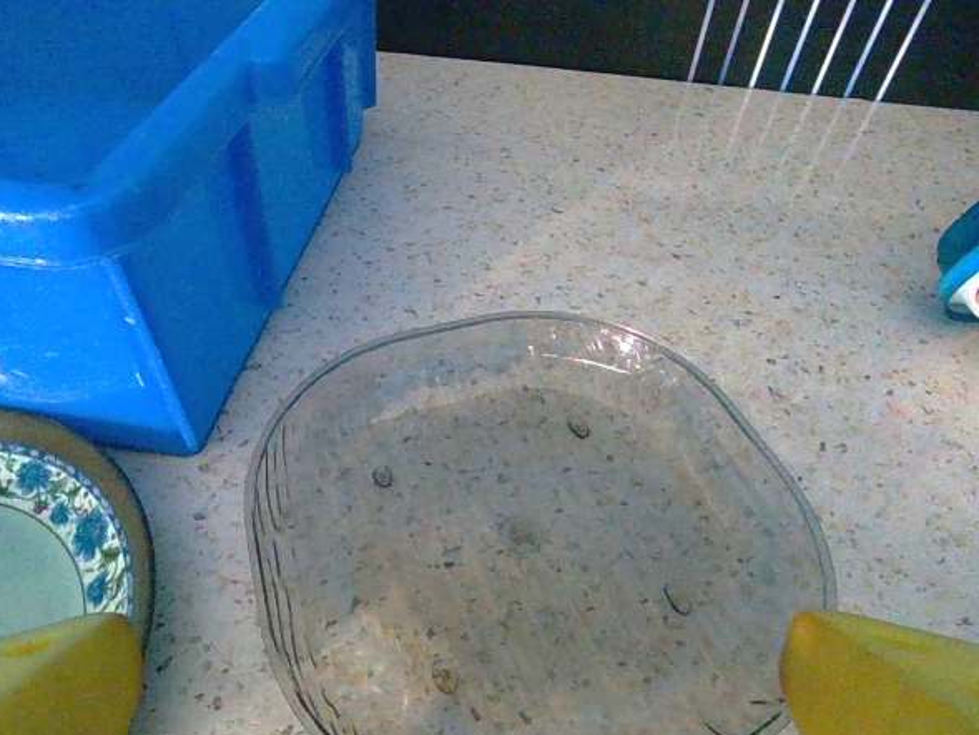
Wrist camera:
**What lateral offset do the fingertips have to make up to be aligned with the bin seen at <98, 283>? Use a full sentence.**
For the fingers to line up with the bin seen at <98, 283>, the hand should shift 0.079 m left.

**What lateral offset do the fingertips have to make up to be aligned with the blue patterned plate seen at <7, 532>? Use a full sentence.**
For the fingers to line up with the blue patterned plate seen at <7, 532>, the hand should shift 0.126 m left.

**Quick check: fingertips to the blue patterned plate seen at <7, 532>, along the approach axis, how far? Use a full sentence.**
The remaining forward travel before the fingers are even with the blue patterned plate seen at <7, 532> is 0.078 m.

